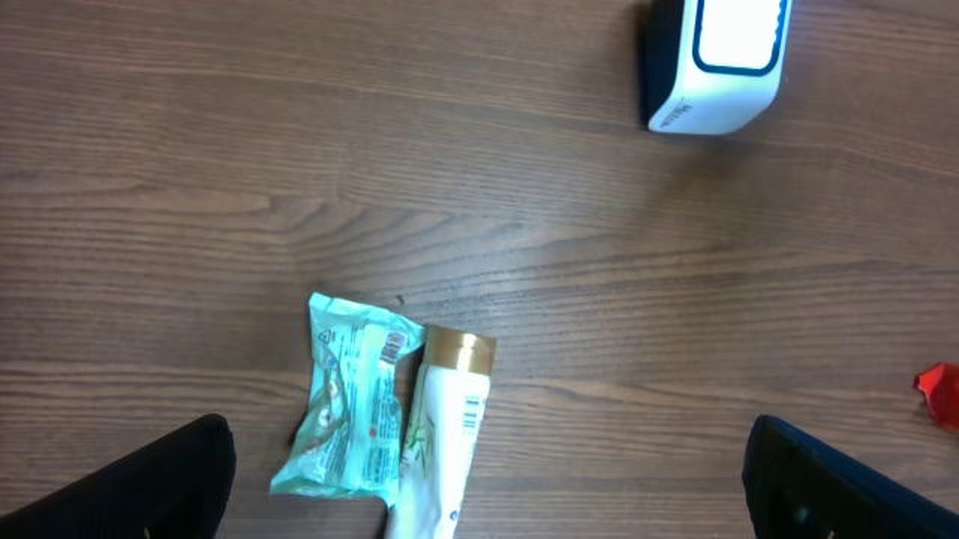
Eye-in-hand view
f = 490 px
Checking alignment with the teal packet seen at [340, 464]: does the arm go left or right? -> left
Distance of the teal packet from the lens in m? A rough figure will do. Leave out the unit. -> 0.30
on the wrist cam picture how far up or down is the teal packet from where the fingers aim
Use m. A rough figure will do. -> 0.17 down
